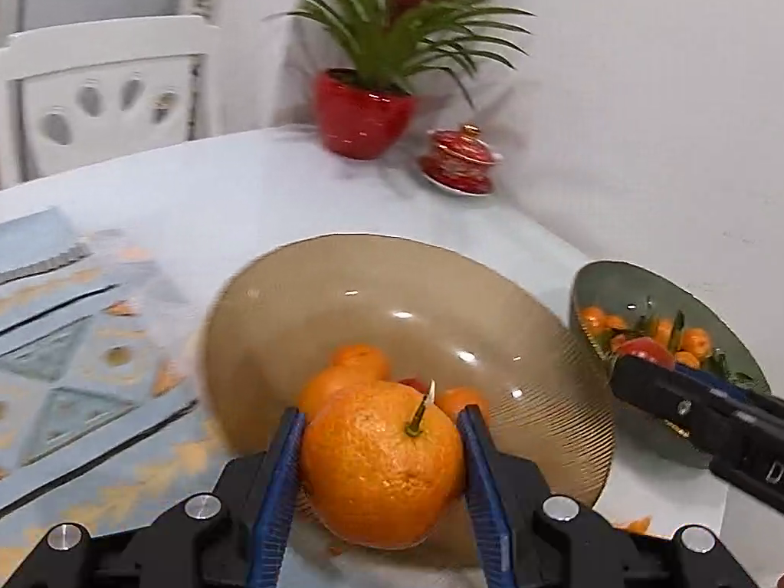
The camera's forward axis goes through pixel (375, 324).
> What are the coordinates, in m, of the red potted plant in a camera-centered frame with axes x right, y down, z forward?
[-0.019, -0.256, 0.626]
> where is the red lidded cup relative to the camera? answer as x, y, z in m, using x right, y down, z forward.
[0.112, -0.198, 0.618]
